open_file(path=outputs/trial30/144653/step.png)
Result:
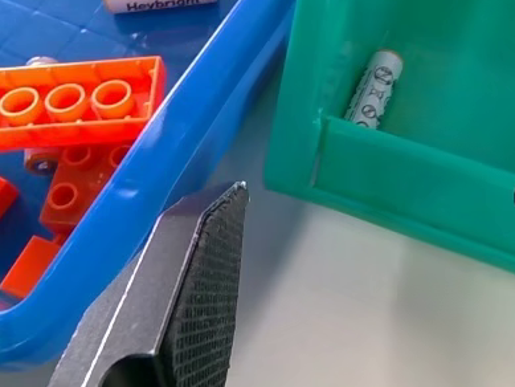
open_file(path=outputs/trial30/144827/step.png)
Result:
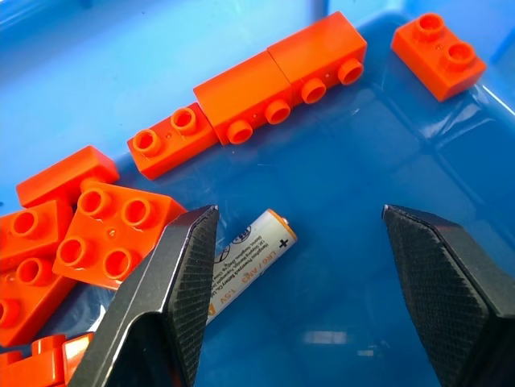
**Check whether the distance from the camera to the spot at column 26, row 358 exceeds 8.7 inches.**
no

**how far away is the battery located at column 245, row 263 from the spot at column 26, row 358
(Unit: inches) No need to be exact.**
3 inches

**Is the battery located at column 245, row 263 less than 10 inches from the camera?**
yes

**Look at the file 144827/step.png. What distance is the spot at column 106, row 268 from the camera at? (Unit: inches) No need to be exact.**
4 inches

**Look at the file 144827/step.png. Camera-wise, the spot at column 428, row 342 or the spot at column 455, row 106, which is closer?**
the spot at column 428, row 342

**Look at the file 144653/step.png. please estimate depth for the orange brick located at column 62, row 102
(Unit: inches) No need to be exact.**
7 inches

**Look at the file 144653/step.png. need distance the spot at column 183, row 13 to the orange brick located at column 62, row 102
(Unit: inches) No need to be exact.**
3 inches

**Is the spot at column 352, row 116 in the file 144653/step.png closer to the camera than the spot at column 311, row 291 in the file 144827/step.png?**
no

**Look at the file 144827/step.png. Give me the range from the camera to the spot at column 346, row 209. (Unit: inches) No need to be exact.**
4 inches

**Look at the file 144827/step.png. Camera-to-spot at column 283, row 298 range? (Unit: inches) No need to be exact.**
4 inches

